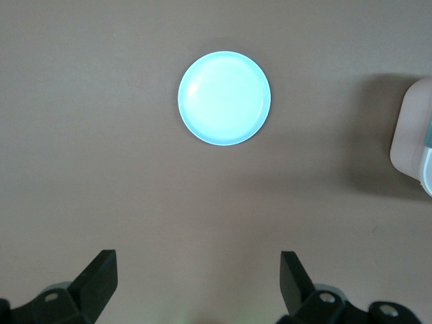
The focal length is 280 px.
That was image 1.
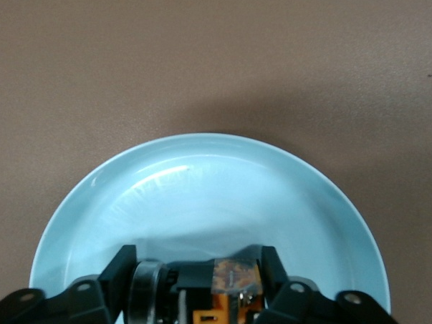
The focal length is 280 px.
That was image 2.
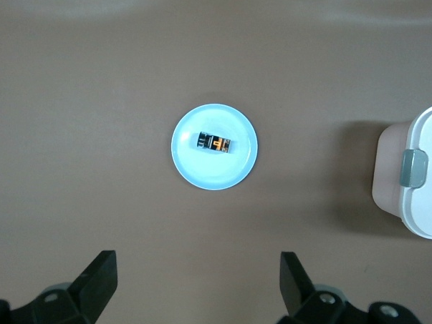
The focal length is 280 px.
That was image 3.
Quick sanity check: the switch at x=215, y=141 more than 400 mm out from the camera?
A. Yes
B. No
A

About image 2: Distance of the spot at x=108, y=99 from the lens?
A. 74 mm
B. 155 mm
B

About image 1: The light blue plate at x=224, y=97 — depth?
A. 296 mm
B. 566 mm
B

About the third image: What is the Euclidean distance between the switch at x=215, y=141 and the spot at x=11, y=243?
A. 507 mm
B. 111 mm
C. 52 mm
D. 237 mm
A

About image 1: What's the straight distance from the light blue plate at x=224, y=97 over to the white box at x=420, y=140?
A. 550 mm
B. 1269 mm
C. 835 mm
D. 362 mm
D

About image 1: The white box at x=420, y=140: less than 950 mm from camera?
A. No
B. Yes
B

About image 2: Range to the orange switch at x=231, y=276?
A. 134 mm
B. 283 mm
A

